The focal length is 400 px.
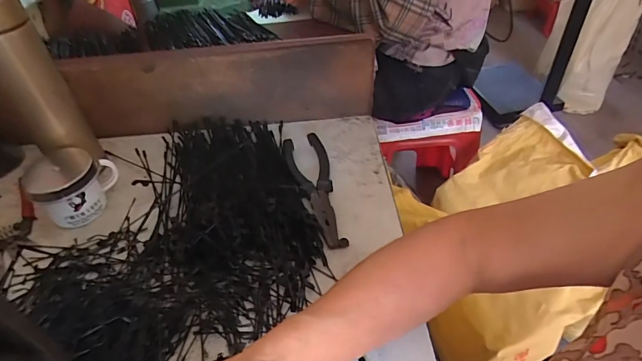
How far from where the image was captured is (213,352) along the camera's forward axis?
0.338 m

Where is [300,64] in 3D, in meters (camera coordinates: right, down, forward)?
(-0.028, -0.157, 0.542)

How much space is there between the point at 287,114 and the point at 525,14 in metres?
2.195

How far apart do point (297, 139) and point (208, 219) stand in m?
0.182

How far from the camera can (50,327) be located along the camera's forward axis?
0.340 meters

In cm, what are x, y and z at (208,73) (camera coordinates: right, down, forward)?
(-15.0, -14.2, 53.0)

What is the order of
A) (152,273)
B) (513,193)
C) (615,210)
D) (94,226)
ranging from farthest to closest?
(513,193) > (94,226) > (152,273) > (615,210)

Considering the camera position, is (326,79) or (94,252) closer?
(94,252)

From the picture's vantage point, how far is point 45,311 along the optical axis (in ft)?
1.143

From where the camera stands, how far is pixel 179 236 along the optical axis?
16.25 inches

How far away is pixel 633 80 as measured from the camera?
1962 millimetres

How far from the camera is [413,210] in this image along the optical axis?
0.787 meters

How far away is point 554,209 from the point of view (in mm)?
272

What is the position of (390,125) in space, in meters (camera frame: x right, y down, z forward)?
(0.174, -0.137, 1.000)

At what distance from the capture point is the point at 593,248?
0.238 m

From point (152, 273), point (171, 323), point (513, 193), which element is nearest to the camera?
point (171, 323)

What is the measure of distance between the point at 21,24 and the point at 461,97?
893mm

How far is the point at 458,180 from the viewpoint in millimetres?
997

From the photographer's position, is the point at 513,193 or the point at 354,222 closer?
the point at 354,222

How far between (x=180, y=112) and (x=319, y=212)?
0.894 feet

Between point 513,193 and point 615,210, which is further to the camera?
point 513,193

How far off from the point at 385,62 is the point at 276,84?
0.413 m

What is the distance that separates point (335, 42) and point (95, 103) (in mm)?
342
